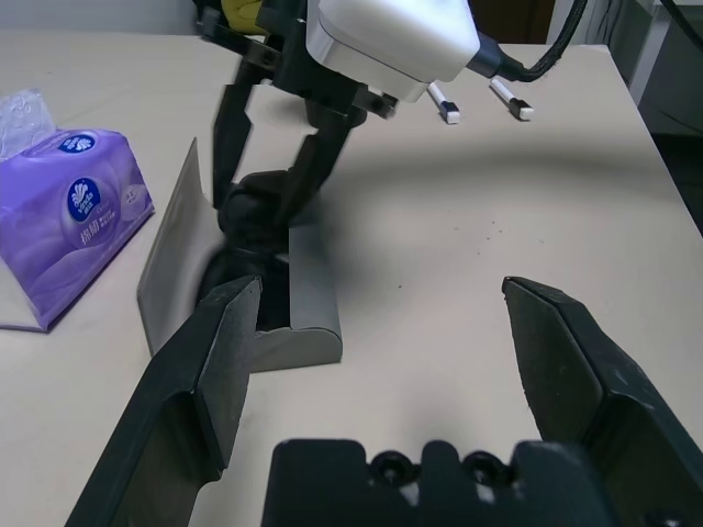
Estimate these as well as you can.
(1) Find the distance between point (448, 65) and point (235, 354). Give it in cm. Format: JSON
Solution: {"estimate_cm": 13.6}
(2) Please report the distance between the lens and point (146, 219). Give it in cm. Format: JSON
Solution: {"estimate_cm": 33.2}
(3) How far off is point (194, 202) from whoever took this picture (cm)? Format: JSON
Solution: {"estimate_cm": 27.6}
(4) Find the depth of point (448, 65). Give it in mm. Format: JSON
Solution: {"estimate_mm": 169}
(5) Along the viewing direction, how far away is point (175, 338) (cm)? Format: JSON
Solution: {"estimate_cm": 9.1}
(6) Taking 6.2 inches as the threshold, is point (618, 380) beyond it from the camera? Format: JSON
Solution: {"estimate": false}
